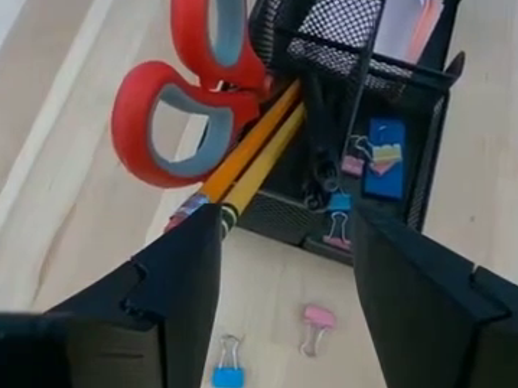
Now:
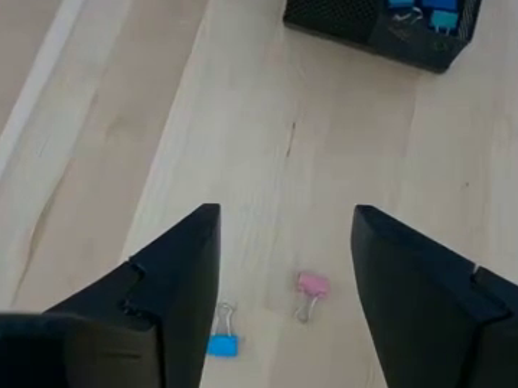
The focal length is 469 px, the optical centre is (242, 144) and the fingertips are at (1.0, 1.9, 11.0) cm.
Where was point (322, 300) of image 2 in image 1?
[328, 333]
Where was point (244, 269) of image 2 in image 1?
[251, 302]
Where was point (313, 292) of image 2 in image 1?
[320, 325]
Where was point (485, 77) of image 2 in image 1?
[490, 109]
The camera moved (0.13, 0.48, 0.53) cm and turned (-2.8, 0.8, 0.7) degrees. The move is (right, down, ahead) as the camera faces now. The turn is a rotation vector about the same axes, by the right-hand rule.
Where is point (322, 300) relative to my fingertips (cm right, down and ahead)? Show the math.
In image 1: (328, 333)
Lens distortion: small
Without the rotation = (328, 333) rotated by (2.8, -0.8, -0.7) degrees = (322, 305)
Disparity in y = 305 - 300 = 5 px, too small to triangulate
Depth by eye ≈ 25.0 cm
Right of the camera = (x - centre x) × depth / focal length = (322 - 242) × 25.0 / 469 = 4.3 cm
Down from the camera = (y - centre y) × depth / focal length = (300 - 144) × 25.0 / 469 = 8.3 cm
From the fingertips = (right, down, depth) - fingertips = (4.3, 8.3, 25.0) - (1.0, 1.9, 11.0) = (3.3, 6.4, 14.0) cm
Between the fingers? no
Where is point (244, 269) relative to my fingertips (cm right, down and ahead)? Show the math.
In image 1: (251, 302)
Lens distortion: small
Without the rotation = (251, 302) rotated by (2.8, -0.8, -0.7) degrees = (246, 277)
Disparity in y = 277 - 269 = 8 px, too small to triangulate
Depth by eye ≈ 25.5 cm
Right of the camera = (x - centre x) × depth / focal length = (244 - 242) × 25.5 / 469 = 0.1 cm
Down from the camera = (y - centre y) × depth / focal length = (269 - 144) × 25.5 / 469 = 6.8 cm
From the fingertips = (right, down, depth) - fingertips = (0.1, 6.8, 25.5) - (1.0, 1.9, 11.0) = (-0.9, 4.9, 14.5) cm
Between the fingers? no
